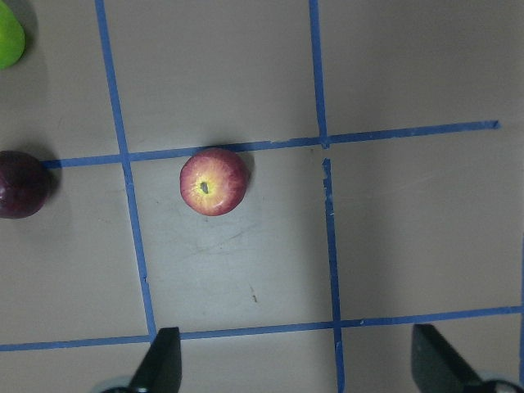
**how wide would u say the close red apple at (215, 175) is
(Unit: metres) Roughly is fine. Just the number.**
0.08

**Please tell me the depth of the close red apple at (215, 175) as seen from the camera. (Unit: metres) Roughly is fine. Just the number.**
0.40

